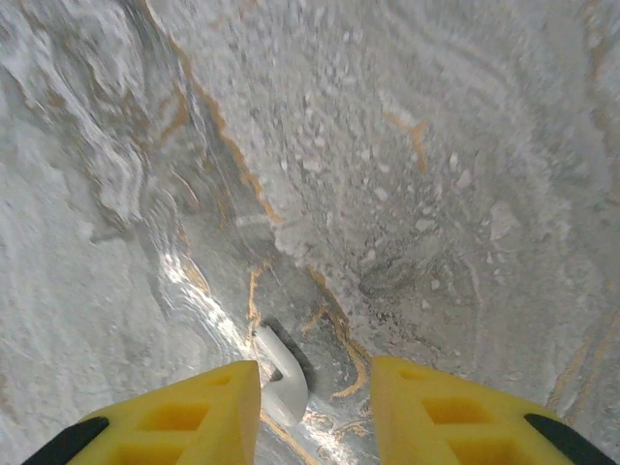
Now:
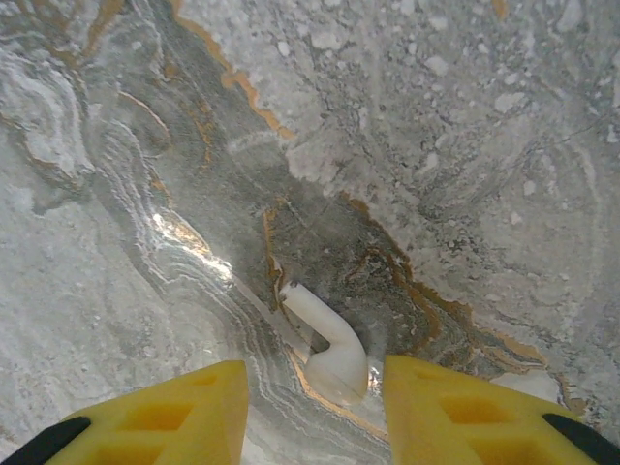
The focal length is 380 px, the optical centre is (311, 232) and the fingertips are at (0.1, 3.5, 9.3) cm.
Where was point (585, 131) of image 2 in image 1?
[473, 252]
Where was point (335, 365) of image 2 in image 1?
[285, 394]
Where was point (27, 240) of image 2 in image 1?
[79, 260]
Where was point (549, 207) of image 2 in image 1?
[448, 300]
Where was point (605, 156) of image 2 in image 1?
[486, 271]
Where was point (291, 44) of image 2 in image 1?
[289, 163]
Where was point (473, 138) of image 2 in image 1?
[400, 244]
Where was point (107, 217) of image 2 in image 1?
[141, 253]
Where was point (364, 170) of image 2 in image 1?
[325, 253]
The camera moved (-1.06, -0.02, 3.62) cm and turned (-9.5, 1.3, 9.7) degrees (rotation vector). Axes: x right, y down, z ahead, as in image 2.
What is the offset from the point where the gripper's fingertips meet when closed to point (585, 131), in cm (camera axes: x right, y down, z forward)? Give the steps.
Same point in image 1: (473, 252)
Lens distortion: small
Corrected for the turn = (473, 252) rotated by (9.5, -1.3, -9.7) degrees = (460, 162)
Disparity in x = 460 - 585 = -125 px
Pixels from centre = 460 - 311 = 149 px
Depth = (focal length * move right - pixels from centre * move ahead) / disparity = (380 * (-1.06) - 149 * 3.62) / (-125) = (-402.8 - 539.38) / (-125) = -942.18 / (-125) = 7.5 cm
Right of the camera = (x - centre x) * depth / focal length = (585 - 311) * 7.5 / 380 = 5.4 cm
Down from the camera = (y - centre y) * depth / focal length = (131 - 232) * 7.5 / 380 = -2.0 cm
Offset = (right, down, depth) - fingertips = (5.4, -2.0, 7.5) - (0.1, 3.5, 9.3) = (5.3, -5.5, -1.8) cm
If I closed now, would that point be between the fingertips? no
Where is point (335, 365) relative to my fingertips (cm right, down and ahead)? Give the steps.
Same point in image 1: (285, 394)
Lens distortion: small
Corrected for the turn = (285, 394) rotated by (9.5, -1.3, -9.7) degrees = (299, 327)
Disparity in y = 327 - 365 = -38 px
Pixels from centre = 327 - 232 = 95 px
Depth = (focal length * move down - pixels from centre * move ahead) / disparity = (380 * (-0.02) - 95 * 3.62) / (-38) = (-7.6 - 343.9) / (-38) = -351.5 / (-38) = 9.2 cm
Right of the camera = (x - centre x) * depth / focal length = (335 - 311) * 9.2 / 380 = 0.6 cm
Down from the camera = (y - centre y) * depth / focal length = (365 - 232) * 9.2 / 380 = 3.2 cm
Offset = (right, down, depth) - fingertips = (0.6, 3.2, 9.2) - (0.1, 3.5, 9.3) = (0.5, -0.3, -0.1) cm
If I closed now, would that point be between the fingertips? yes
